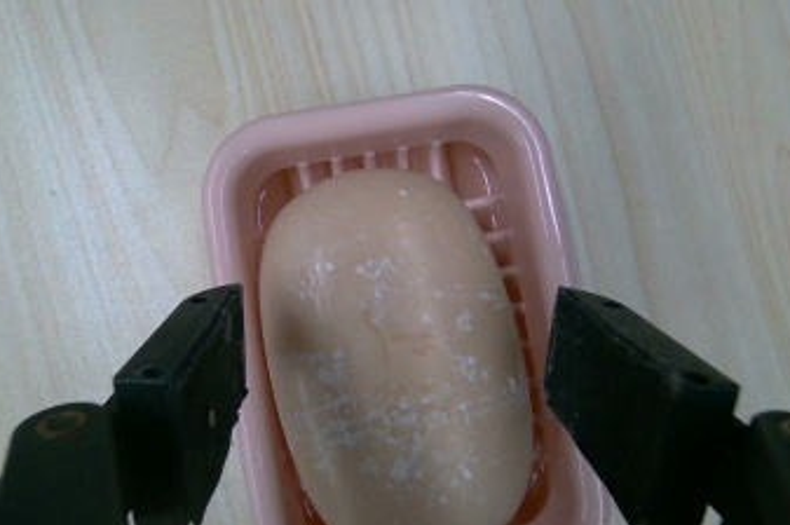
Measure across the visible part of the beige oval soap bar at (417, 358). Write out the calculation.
Real span: about 5.6 cm
Edges: (275, 389), (516, 338)
Apparent span = sqrt((516 - 275)^2 + (389 - 338)^2) = 246 px
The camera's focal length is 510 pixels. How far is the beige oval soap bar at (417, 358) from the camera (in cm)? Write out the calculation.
Distance = focal length * real span / apparent span = 510 * 5.6 / 246 = 11.6 cm
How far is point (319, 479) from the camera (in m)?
0.114
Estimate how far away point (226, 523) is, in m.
0.153
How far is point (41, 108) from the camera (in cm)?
15.5
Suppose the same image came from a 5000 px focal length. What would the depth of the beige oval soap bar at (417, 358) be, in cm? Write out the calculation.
Distance = focal length * real span / apparent span = 5000 * 5.6 / 246 = 113.8 cm
